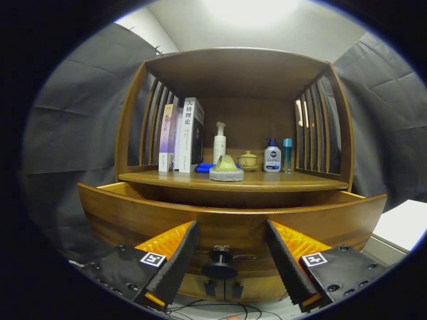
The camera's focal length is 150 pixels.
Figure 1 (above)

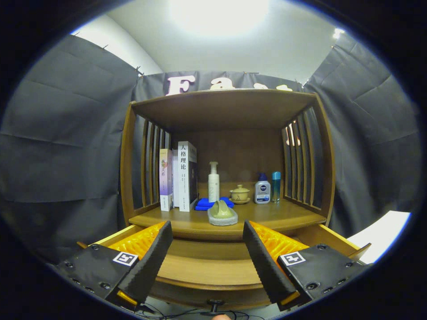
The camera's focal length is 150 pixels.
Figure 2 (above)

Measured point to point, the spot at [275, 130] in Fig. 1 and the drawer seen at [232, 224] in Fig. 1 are 0.543 meters apart.
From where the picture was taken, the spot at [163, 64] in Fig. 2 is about 2.011 meters away.
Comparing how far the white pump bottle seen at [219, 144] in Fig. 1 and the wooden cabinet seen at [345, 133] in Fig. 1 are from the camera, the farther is the white pump bottle.
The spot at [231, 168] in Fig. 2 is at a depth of 0.649 meters.
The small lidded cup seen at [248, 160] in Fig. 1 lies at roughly 0.495 meters from the camera.
